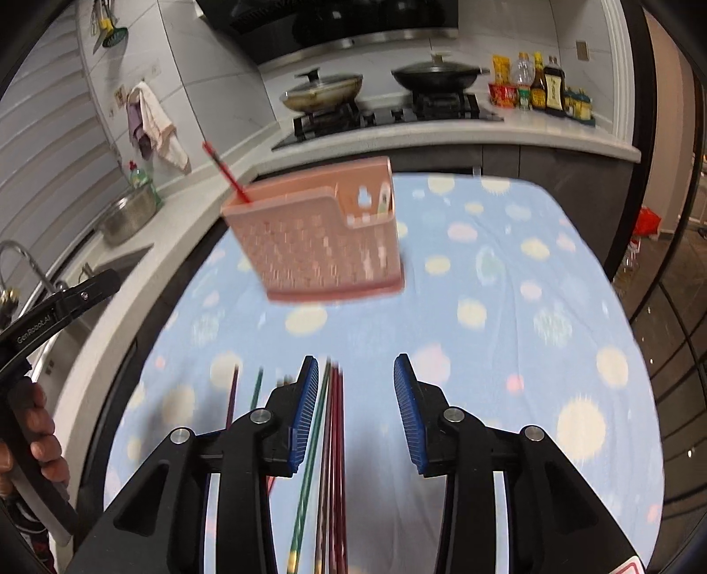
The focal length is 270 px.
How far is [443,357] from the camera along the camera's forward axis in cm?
25.5

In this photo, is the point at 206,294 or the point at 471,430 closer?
the point at 471,430

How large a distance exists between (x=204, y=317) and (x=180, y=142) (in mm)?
719

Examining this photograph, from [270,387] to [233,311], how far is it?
144mm

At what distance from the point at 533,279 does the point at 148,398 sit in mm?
538

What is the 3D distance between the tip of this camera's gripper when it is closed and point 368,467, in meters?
0.128

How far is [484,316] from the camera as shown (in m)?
0.274

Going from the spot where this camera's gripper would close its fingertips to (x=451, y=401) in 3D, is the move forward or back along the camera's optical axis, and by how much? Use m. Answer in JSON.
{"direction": "forward", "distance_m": 0.093}

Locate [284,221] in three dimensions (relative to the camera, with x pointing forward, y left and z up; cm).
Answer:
(26.3, 7.2, 7.6)

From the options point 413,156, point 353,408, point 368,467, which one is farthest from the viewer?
point 413,156

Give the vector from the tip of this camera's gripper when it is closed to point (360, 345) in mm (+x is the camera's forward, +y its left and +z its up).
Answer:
(157, -4, -14)

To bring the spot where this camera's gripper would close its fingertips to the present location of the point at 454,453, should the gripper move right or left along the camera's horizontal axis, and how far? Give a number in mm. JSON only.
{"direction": "right", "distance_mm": 26}

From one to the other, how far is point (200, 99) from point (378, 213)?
82.1 cm

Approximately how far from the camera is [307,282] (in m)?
0.327

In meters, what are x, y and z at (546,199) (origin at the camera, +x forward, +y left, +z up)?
(0.405, -0.365, 0.185)

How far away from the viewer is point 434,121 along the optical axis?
666 mm

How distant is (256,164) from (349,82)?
43.0cm

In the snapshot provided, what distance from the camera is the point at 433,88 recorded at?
0.687 metres

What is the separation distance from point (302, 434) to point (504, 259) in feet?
1.118

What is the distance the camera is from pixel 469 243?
358 millimetres

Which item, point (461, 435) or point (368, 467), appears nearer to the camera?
point (461, 435)

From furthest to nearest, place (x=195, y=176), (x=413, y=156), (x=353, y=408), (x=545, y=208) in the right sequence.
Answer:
(x=195, y=176), (x=413, y=156), (x=545, y=208), (x=353, y=408)

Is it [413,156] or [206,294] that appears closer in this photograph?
[206,294]

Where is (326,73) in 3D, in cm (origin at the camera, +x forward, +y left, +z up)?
(92.3, 12.9, 100.7)

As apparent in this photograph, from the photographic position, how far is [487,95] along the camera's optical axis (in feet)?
2.889

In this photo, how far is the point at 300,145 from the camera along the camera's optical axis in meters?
0.739

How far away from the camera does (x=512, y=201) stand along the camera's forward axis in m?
0.412
